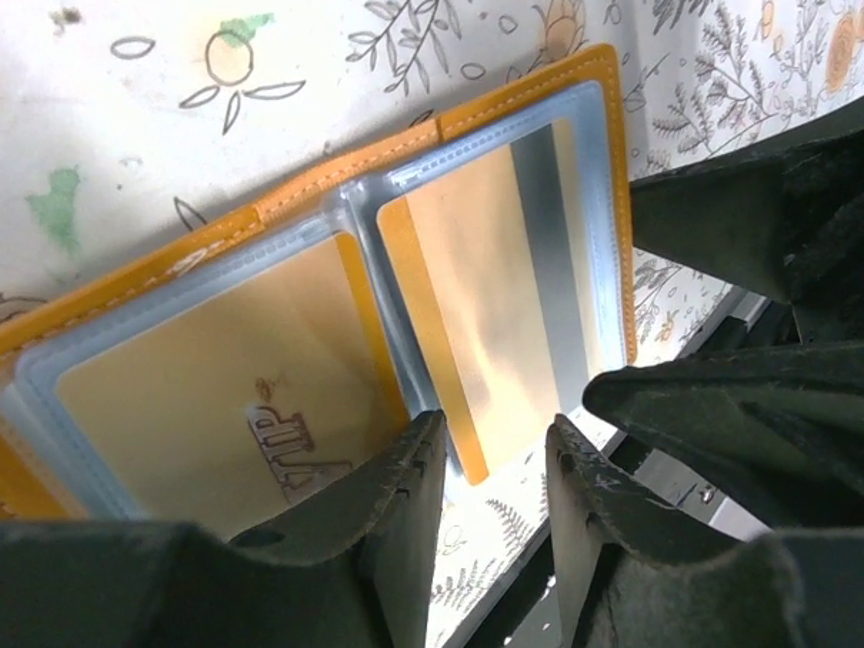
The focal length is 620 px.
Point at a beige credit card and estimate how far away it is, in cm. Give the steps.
Position in the image: (239, 403)
Opposite edges: (111, 471), (382, 336)
Size in the image = sqrt((382 - 111)**2 + (471 - 336)**2) = 303 px
Actual size ~ 5.4 cm
Distance = focal length * actual size / size in the image = 620 * 5.4 / 303 = 11.0 cm
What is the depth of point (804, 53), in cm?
28.3
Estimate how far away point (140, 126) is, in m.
0.094
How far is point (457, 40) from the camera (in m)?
0.134
